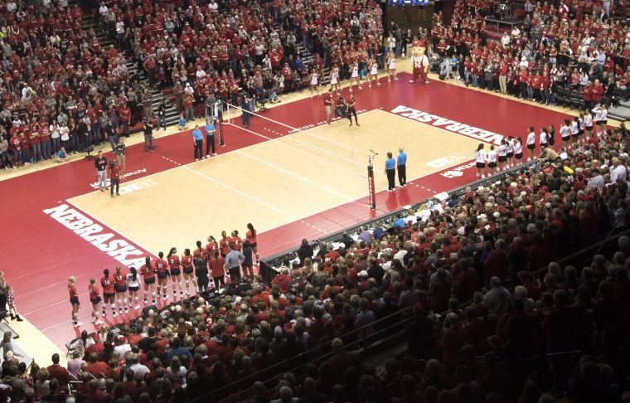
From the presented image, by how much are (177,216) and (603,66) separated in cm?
1707

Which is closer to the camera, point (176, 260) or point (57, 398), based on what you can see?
point (57, 398)

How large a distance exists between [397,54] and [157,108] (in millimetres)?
12167

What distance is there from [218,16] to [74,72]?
25.0ft

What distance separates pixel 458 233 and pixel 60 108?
19293mm

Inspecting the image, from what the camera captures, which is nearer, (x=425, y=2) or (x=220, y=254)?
(x=220, y=254)

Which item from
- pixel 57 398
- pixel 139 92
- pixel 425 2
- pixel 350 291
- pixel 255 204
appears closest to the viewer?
pixel 57 398

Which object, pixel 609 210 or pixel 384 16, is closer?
pixel 609 210

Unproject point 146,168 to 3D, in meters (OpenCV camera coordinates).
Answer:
(-5.63, -1.09, 34.44)

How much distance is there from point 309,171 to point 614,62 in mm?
12587

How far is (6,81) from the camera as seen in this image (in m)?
36.1

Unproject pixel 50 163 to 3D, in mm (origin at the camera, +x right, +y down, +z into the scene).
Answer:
(-9008, -1287, 35104)

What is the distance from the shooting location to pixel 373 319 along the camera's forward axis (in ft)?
50.6

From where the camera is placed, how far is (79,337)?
2274cm

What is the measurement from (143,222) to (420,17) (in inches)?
894

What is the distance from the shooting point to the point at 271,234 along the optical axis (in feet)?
95.6

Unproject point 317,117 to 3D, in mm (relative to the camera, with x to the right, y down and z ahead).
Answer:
(76, -3141, 38727)

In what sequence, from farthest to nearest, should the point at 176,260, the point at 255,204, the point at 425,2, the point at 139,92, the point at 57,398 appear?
the point at 425,2
the point at 139,92
the point at 255,204
the point at 176,260
the point at 57,398

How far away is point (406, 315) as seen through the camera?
1558 cm

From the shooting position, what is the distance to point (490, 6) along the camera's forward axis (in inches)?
1754

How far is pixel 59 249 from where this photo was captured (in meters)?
28.9

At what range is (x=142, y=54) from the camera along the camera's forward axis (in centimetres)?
4016

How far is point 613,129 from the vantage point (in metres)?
31.5
